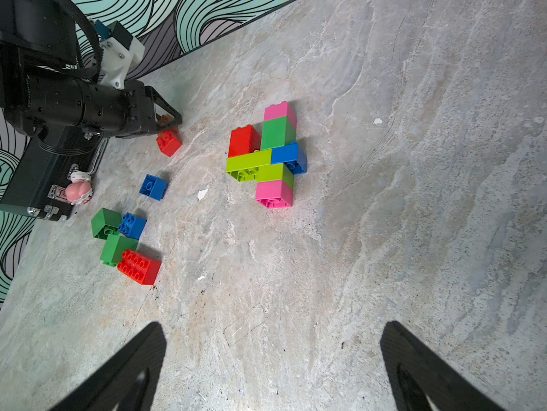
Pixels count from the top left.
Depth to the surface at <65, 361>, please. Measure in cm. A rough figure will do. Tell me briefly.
35 cm or so.

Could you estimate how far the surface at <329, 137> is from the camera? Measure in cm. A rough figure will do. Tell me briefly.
Approximately 28 cm.

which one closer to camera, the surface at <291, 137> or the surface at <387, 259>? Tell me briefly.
The surface at <387, 259>, I think.

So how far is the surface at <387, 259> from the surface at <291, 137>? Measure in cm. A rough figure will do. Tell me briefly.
Approximately 17 cm.

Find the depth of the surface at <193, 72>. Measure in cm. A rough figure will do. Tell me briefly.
46 cm from the camera.

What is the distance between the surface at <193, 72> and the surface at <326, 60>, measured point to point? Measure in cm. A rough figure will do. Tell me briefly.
My estimate is 28 cm.

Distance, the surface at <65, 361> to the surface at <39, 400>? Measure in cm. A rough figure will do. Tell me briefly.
About 7 cm apart.

